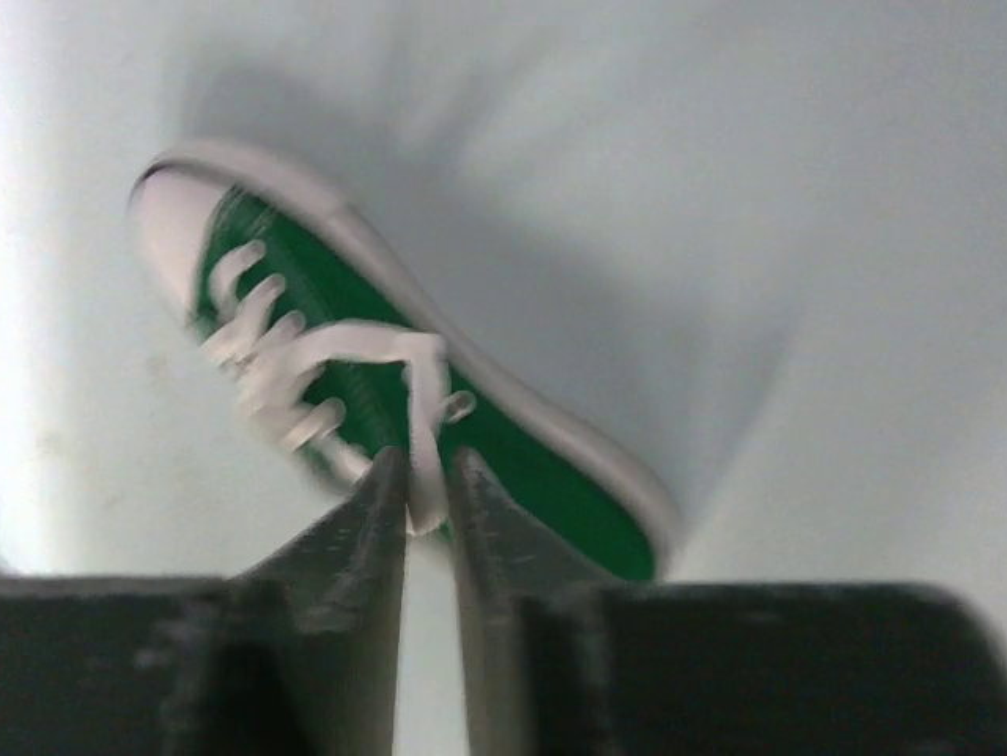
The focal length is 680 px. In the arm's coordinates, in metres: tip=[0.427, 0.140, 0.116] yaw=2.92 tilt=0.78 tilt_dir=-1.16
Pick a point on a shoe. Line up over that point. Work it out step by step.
Shoe: at (287, 282)
Going straight down, the gripper lands at: (583, 354)
Error right in the picture ≈ -0.093 m
Error up in the picture ≈ 0.025 m
Picture right, in the arm's axes = (cos(yaw), sin(yaw)) = (cos(2.92), sin(2.92)) = (-0.976, 0.220)
Picture up, in the arm's axes = (-sin(yaw), cos(yaw)) = (-0.220, -0.976)
Move = error right · picture right + error up · picture up = -0.093 · (-0.976, 0.220) + 0.025 · (-0.220, -0.976) = (0.085, -0.045) m
Target = tip + move = (0.427, 0.140) + (0.085, -0.045) = (0.512, 0.095) m
Distance to move = √(0.085² + (-0.045)²) = 0.096 m
Lined up to begin with (within 0.02 m)? 0.096 ≥ 0.02, so no
